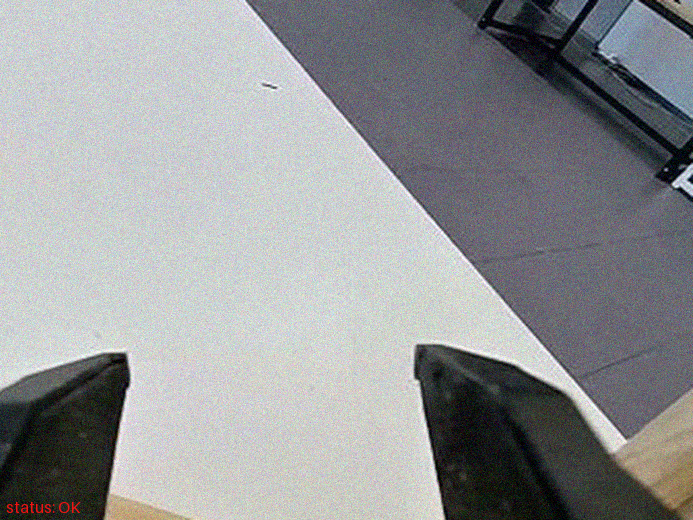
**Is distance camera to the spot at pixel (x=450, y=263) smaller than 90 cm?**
Yes.

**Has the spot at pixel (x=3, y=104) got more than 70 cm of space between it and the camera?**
No.

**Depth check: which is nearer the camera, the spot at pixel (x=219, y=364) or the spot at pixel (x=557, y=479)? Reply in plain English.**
For the spot at pixel (x=219, y=364) versus the spot at pixel (x=557, y=479), closer to the camera is the spot at pixel (x=557, y=479).

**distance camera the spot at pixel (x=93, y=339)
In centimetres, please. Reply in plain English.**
Looking through the camera, the spot at pixel (x=93, y=339) is about 25.0 cm away.

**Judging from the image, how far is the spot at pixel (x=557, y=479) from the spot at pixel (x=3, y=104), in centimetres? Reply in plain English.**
The 3D distance between the spot at pixel (x=557, y=479) and the spot at pixel (x=3, y=104) comes to 35.9 cm.

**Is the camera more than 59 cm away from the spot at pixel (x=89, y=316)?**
No.

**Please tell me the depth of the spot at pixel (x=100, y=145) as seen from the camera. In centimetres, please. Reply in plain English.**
From the viewpoint of this photo, the spot at pixel (x=100, y=145) is 34.5 cm away.

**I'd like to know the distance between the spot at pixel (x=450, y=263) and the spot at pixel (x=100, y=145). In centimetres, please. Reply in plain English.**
As the crow flies, the spot at pixel (x=450, y=263) to the spot at pixel (x=100, y=145) is 22.9 cm.

